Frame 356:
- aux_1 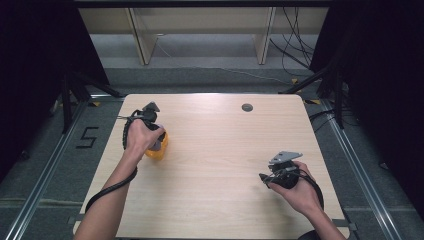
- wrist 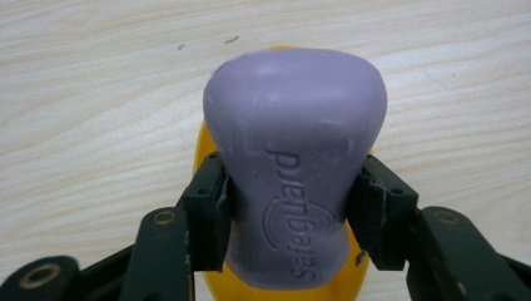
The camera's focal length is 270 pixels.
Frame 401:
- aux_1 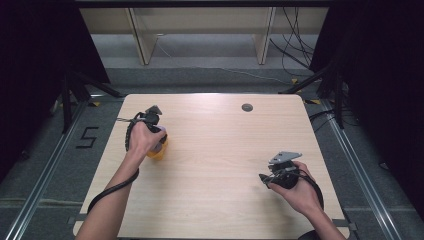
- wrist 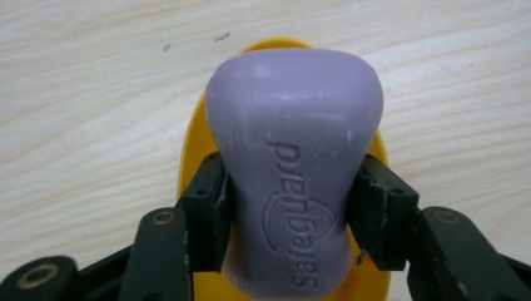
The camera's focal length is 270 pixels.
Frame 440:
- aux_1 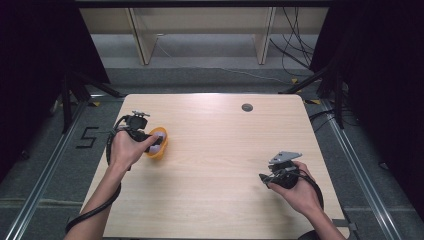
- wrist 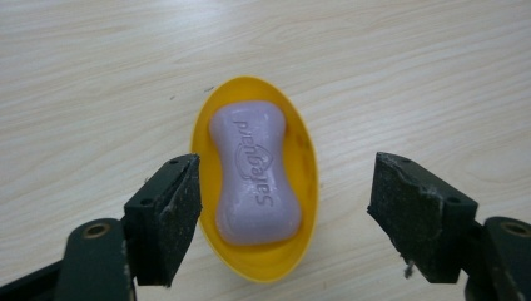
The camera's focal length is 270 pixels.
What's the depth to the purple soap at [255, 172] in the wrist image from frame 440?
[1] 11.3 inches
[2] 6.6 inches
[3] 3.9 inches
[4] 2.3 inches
[2]
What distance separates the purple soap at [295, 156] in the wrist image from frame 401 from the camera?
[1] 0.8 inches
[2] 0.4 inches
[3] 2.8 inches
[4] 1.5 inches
[3]
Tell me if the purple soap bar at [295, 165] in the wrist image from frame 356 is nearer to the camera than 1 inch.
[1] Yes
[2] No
[2]
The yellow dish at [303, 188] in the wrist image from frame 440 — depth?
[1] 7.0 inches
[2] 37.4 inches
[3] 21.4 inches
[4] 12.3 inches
[1]
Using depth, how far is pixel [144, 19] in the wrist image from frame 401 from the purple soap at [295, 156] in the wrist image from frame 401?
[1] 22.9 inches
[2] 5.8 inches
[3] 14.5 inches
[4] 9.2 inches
[2]
